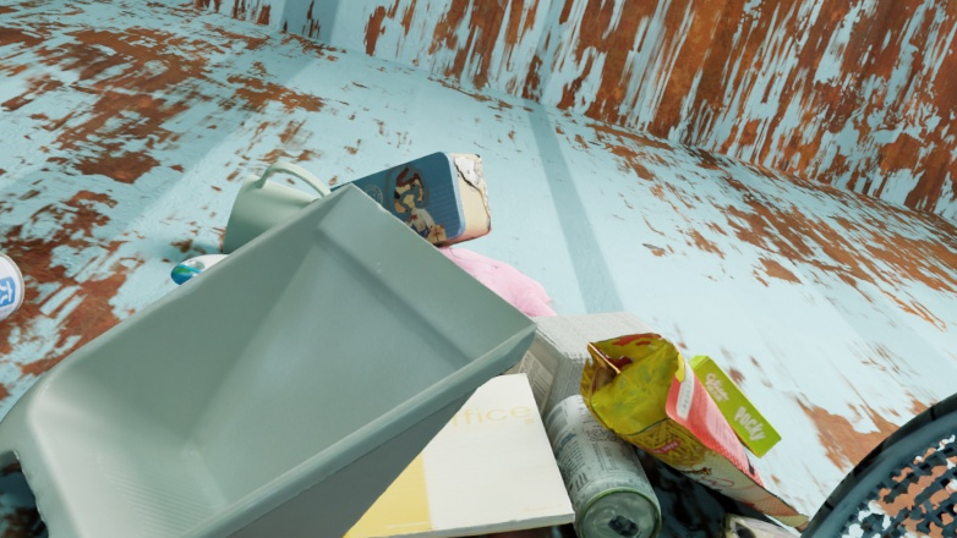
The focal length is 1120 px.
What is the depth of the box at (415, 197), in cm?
112.4
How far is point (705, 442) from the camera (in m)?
0.784
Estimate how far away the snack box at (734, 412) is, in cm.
92.5
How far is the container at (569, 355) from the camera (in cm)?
91.8
